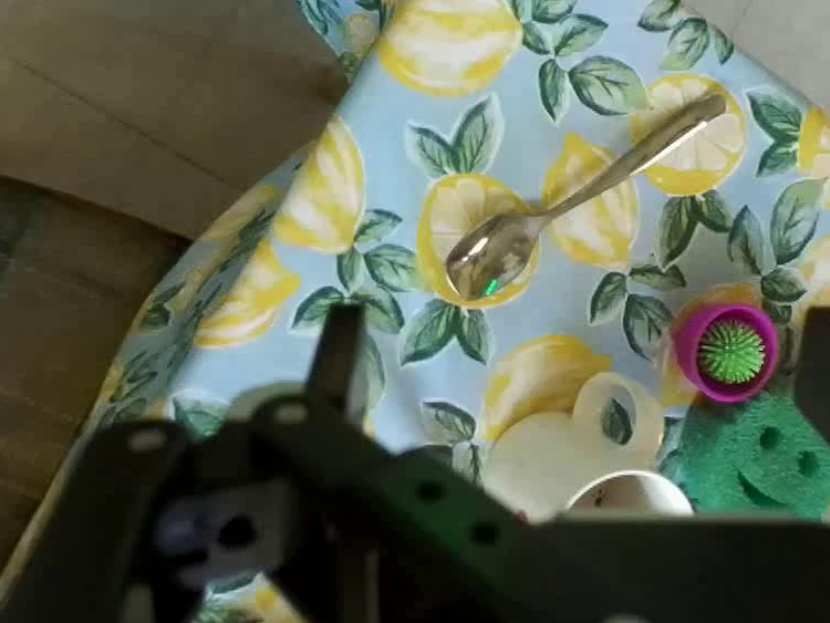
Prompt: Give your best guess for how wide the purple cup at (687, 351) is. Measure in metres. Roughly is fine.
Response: 0.06 m

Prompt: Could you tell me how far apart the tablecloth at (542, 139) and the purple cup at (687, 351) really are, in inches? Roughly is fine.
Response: 6 in

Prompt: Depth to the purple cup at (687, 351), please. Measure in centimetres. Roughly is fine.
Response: 48 cm

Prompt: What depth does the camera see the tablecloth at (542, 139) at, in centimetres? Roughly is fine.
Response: 47 cm

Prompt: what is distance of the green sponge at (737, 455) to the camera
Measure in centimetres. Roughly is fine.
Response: 48 cm

